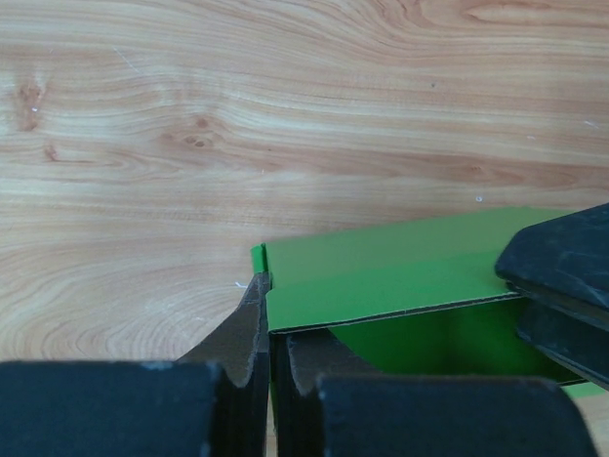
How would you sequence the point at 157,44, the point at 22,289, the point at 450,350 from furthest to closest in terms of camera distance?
the point at 157,44 > the point at 22,289 > the point at 450,350

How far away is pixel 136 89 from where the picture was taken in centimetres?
21.5

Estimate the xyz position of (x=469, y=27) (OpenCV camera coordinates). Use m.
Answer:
(0.090, -0.109, 0.236)

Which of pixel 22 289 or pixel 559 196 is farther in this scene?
pixel 559 196

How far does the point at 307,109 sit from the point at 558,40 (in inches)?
5.67

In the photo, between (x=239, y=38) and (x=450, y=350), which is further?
(x=239, y=38)

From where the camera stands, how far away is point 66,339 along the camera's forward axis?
188mm

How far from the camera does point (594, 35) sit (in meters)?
0.241

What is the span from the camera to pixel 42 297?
191 mm

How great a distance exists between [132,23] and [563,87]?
0.233 metres

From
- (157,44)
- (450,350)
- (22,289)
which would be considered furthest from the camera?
(157,44)

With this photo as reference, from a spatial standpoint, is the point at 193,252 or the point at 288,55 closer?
the point at 193,252

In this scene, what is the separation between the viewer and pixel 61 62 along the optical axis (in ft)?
0.703

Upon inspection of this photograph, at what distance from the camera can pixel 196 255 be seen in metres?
0.201

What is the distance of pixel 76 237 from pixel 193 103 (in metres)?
0.089

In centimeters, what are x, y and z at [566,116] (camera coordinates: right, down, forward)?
(13.7, -5.9, 23.0)

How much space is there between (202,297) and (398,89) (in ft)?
0.481

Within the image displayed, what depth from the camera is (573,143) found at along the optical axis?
227 mm

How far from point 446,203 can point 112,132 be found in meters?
0.173

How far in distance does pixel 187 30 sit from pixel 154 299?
14.3 centimetres

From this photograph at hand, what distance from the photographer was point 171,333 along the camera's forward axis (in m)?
0.193

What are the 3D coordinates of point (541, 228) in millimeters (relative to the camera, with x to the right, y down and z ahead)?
(55, 0, 101)

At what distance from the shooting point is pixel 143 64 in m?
0.217
